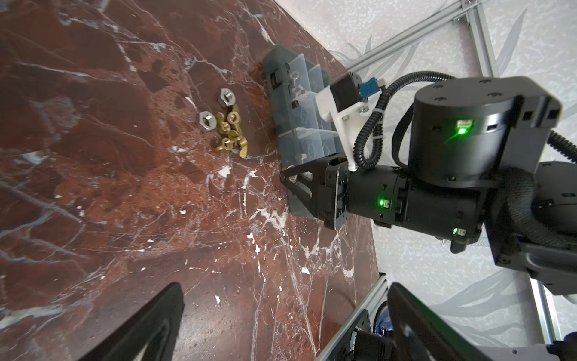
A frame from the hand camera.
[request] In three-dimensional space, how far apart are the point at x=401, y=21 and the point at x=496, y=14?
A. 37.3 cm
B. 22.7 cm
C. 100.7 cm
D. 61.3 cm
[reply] B
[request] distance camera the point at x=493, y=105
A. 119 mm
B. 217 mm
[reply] A
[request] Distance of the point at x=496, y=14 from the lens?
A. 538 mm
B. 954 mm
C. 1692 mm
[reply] A
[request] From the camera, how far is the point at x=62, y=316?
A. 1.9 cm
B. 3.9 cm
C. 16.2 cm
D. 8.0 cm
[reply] C
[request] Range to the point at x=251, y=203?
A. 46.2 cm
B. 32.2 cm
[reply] B
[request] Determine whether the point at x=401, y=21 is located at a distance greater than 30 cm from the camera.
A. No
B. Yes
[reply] B
